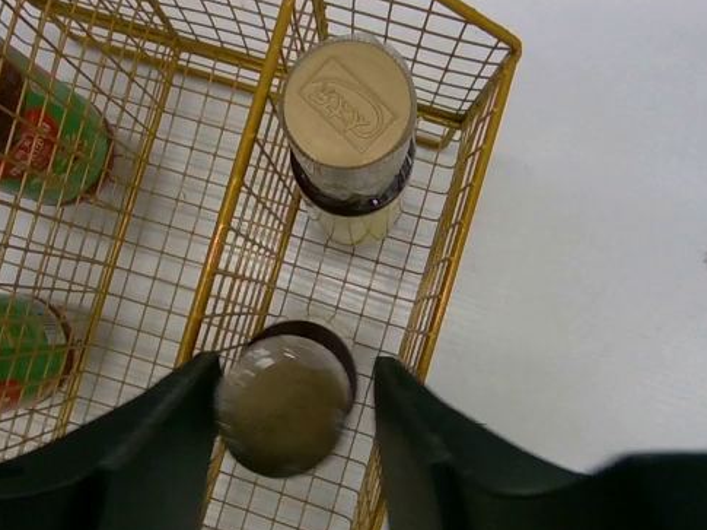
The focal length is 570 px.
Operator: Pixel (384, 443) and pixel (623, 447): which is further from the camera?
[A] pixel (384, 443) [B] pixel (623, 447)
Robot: B
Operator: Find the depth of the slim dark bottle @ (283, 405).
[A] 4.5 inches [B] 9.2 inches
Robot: A
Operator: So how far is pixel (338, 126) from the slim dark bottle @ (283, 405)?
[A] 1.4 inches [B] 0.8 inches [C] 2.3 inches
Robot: C
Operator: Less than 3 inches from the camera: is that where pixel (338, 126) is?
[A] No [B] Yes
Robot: A
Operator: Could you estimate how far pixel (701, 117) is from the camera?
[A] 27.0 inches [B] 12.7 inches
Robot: B
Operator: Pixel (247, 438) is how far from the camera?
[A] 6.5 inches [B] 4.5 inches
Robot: B
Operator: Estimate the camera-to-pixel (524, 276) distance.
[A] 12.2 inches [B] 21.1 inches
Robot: A
